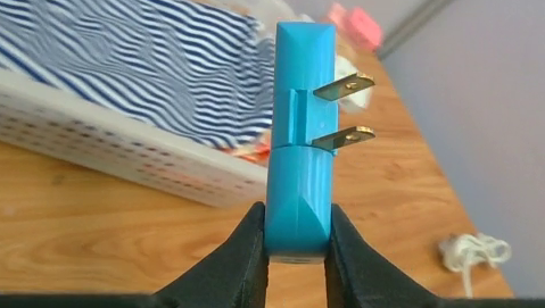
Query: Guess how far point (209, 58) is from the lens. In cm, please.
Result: 50.1 centimeters
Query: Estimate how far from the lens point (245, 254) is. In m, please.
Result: 0.101 meters
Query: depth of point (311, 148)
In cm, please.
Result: 11.9 centimeters
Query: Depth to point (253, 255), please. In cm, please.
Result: 10.1 centimeters
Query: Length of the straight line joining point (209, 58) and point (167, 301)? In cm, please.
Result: 44.6 centimeters
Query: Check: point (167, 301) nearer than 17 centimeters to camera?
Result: yes
